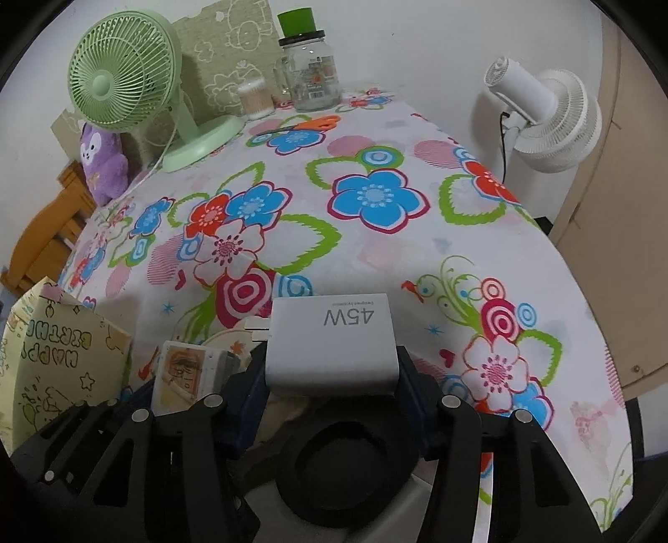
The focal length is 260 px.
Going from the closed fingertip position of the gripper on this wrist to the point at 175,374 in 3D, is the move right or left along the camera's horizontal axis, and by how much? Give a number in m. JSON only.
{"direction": "left", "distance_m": 0.081}

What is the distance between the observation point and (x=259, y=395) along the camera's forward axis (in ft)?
0.297

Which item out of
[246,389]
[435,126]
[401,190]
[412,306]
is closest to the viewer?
[246,389]

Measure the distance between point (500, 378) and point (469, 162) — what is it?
0.677 feet

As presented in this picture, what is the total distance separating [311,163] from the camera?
248 mm

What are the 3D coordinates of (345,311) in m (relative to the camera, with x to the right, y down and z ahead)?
(0.006, 0.011, 0.116)

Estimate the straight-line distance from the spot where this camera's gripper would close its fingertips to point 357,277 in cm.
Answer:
5.4

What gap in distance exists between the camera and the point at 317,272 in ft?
0.553

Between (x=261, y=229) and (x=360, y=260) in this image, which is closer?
(x=360, y=260)

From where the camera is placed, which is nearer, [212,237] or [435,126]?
[212,237]

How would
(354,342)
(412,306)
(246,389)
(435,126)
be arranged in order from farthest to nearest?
(435,126)
(412,306)
(354,342)
(246,389)

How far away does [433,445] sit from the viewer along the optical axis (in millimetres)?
62

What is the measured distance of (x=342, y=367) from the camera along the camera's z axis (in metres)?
0.100

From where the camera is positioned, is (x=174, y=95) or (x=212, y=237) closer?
(x=212, y=237)

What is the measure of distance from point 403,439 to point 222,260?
0.586 ft

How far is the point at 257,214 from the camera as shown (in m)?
0.216

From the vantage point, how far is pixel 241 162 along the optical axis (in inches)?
11.30

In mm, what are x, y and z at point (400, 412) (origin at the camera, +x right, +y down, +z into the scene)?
(31, 57, 103)

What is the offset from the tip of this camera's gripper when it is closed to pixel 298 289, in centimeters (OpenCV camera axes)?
(-2.2, -3.4, 3.4)

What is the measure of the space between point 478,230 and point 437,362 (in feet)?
0.341

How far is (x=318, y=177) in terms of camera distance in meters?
0.229

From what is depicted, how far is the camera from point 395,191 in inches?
7.87

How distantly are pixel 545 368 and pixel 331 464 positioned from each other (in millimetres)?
127

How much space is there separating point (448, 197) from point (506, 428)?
6.96 inches

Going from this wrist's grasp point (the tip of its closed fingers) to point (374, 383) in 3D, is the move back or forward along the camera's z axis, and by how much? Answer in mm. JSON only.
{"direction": "back", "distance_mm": 30}

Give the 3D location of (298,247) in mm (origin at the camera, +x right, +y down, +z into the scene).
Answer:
(-24, -28, 184)

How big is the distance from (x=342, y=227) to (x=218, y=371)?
0.427ft
